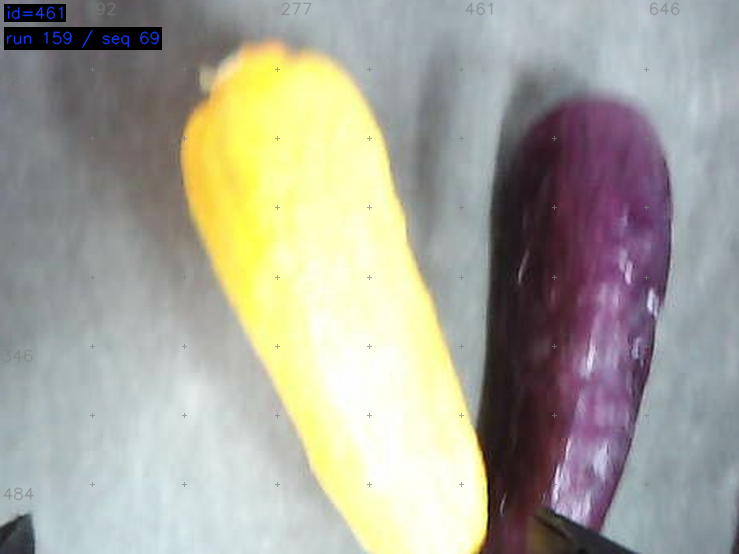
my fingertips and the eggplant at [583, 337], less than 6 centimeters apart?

no

